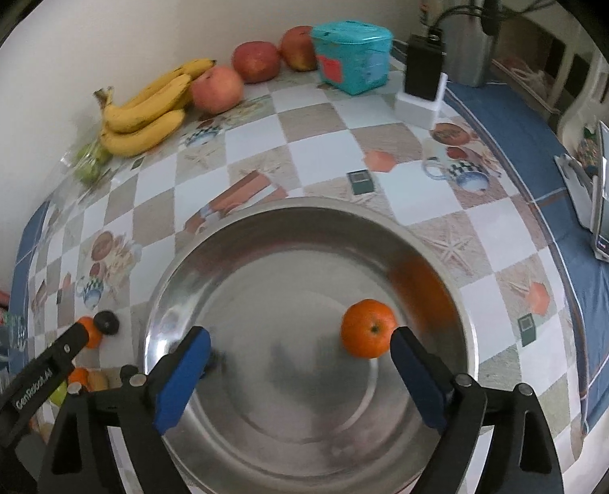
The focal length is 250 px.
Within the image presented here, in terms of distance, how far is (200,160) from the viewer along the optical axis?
10.11 inches

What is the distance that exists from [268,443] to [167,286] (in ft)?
0.47

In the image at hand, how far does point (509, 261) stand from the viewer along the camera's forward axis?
16.0 centimetres

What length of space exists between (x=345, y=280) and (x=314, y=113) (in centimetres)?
20.0

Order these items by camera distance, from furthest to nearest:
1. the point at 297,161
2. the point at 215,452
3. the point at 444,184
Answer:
the point at 297,161 → the point at 444,184 → the point at 215,452

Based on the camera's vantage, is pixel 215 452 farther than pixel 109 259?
No

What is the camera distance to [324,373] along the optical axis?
15.6 centimetres

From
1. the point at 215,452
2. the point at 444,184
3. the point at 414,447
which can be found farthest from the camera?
the point at 444,184

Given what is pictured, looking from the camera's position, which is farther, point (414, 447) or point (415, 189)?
point (415, 189)

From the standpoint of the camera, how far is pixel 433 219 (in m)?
0.19

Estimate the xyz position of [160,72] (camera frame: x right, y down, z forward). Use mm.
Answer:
(-250, -317, 300)

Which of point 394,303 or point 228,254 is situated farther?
point 228,254

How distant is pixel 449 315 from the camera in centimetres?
13.2

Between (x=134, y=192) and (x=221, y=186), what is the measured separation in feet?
0.47

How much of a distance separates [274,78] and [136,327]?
384mm

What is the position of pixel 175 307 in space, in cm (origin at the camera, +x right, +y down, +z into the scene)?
(-10.3, 4.7, 17.3)

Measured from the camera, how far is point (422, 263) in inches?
5.72

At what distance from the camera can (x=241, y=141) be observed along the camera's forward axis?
0.26 meters

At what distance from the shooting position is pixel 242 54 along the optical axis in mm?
272

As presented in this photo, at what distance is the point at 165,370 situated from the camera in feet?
0.24

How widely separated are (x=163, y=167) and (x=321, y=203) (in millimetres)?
228

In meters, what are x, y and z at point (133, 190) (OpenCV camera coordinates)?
(-0.226, -0.079, 0.265)
